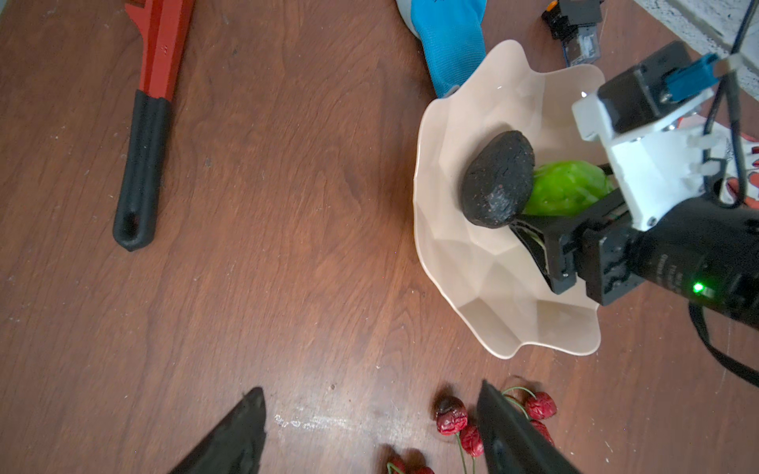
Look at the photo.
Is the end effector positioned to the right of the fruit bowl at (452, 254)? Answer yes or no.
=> No
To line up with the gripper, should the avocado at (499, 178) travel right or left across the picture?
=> Left
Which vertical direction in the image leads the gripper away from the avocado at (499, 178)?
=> Down
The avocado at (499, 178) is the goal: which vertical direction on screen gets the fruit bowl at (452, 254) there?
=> Up
